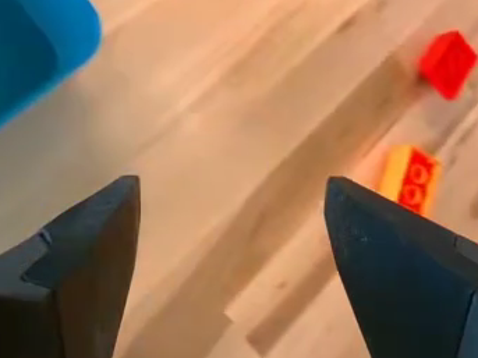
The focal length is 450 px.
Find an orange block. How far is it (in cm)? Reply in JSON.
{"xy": [411, 173], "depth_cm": 32.5}
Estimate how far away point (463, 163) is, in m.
0.376
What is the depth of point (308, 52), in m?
0.329
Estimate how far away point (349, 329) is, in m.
0.318
